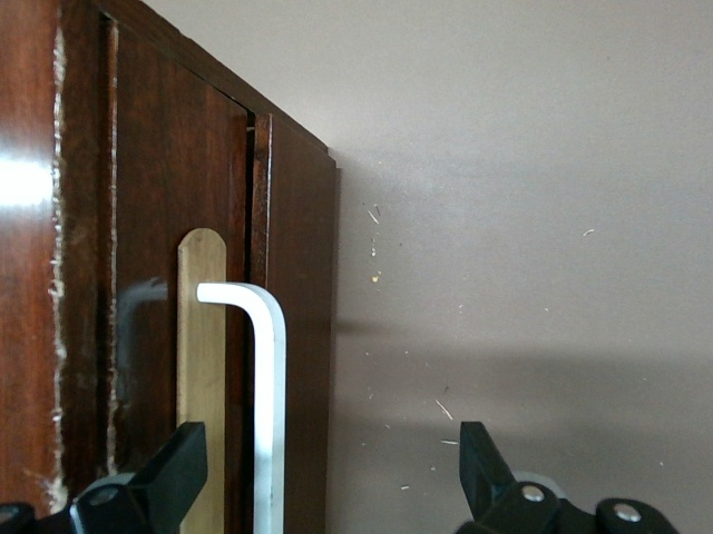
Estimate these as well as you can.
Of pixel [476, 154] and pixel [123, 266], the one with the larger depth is pixel [476, 154].
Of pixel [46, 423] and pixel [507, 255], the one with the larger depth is pixel [507, 255].
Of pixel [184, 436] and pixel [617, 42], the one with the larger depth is pixel [617, 42].
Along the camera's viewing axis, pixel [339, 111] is 31.1 centimeters out.
